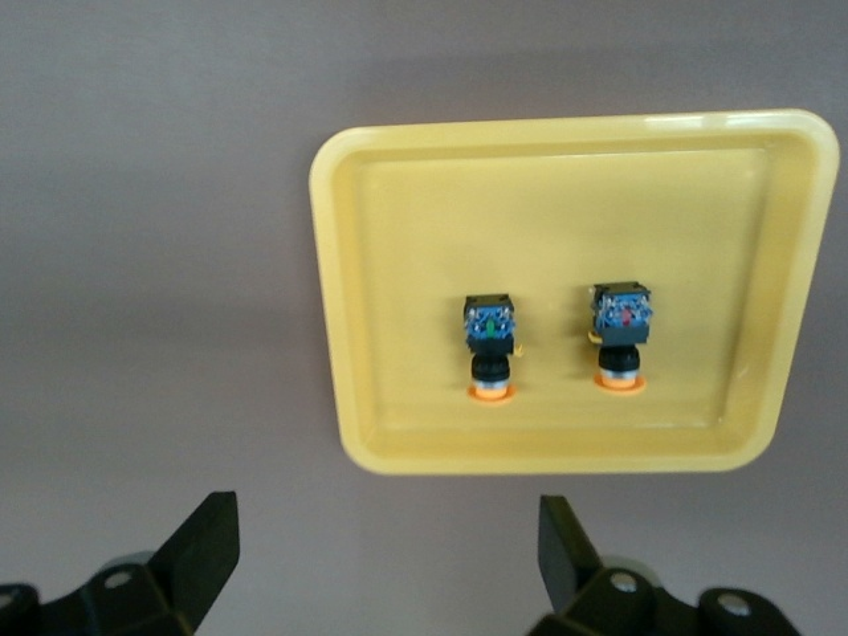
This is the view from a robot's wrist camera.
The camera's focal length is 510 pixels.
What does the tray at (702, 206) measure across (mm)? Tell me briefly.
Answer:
The tray at (702, 206): about 332 mm.
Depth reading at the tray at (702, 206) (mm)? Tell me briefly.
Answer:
Close to 353 mm.
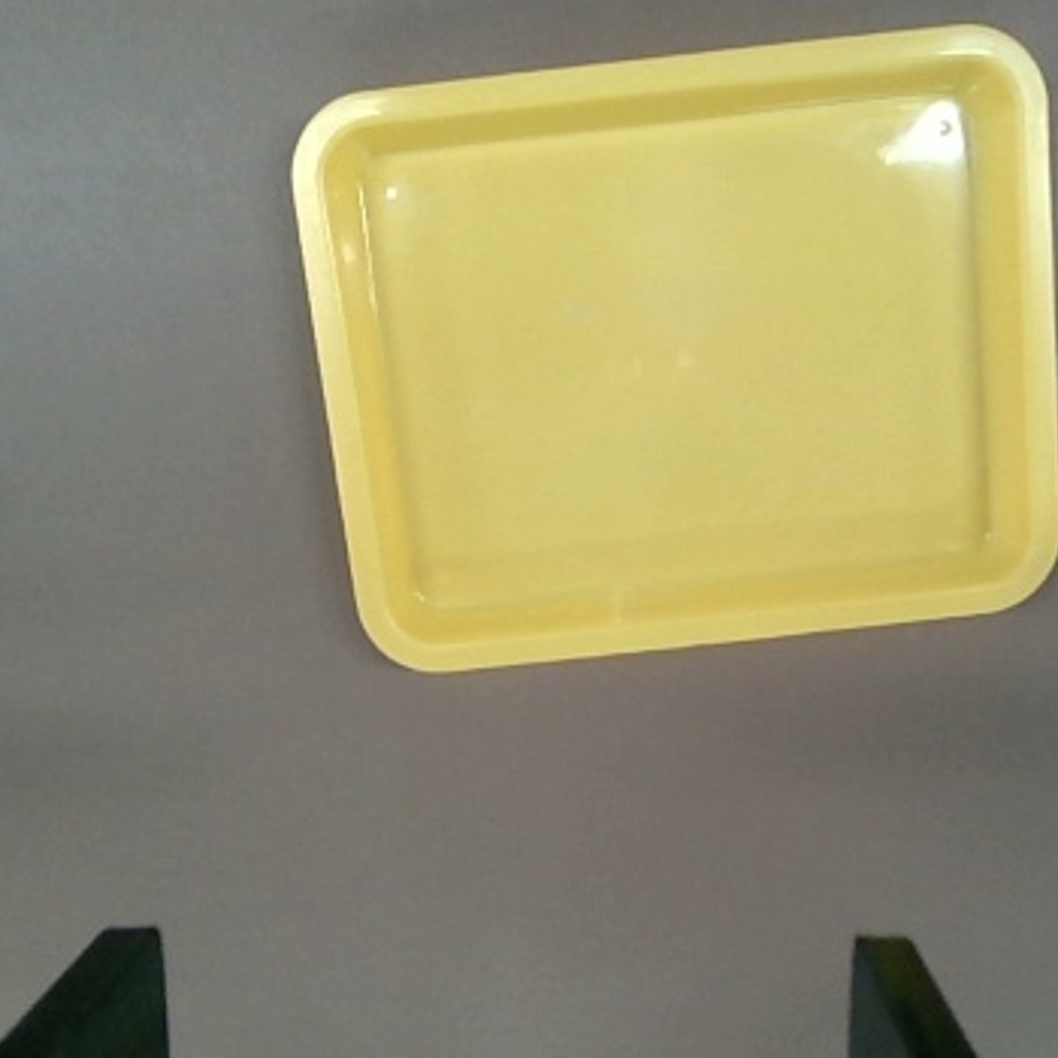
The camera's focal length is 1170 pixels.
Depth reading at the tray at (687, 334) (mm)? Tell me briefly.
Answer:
Close to 554 mm.
